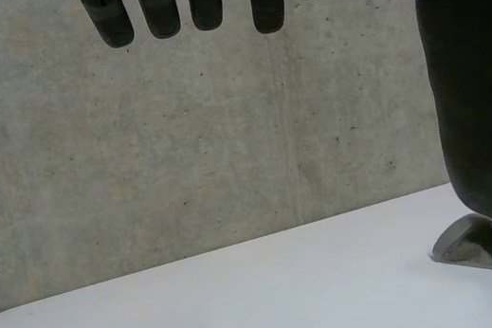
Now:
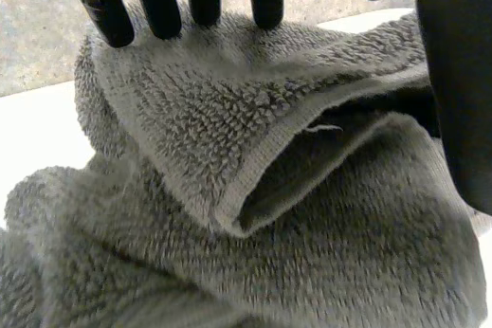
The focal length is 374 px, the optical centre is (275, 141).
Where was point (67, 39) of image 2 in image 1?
[271, 200]
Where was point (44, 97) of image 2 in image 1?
[254, 252]
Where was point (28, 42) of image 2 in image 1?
[243, 204]
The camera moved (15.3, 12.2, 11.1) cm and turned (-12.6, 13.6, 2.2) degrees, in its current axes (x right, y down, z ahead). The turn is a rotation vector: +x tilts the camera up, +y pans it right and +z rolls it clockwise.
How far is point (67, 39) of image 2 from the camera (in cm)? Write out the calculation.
In image 1: (271, 200)
Lens distortion: small
With the camera's turn undone = (271, 200) rotated by (12.6, -13.6, -2.2) degrees = (181, 119)
Parallax in x = 181 - 67 = 114 px
Pixels from centre = 181 - 275 = -94 px
Depth = (focal length * move right - pixels from centre * move ahead) / parallax = (374 * 15.3 - (-94) * 11.1) / 114 = (5722.2 - (-1043.4)) / 114 = 6765.6 / 114 = 59.3 cm
